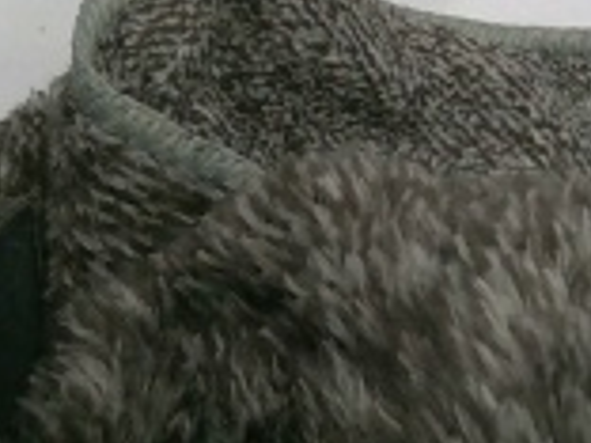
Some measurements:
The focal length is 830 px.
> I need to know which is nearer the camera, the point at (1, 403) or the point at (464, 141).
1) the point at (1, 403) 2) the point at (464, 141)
1
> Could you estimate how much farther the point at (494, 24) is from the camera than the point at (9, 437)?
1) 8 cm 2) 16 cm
1
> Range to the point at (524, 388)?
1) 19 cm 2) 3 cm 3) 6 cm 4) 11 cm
4
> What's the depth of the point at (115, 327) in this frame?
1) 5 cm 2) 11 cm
2
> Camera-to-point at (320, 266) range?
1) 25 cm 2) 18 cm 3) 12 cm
3
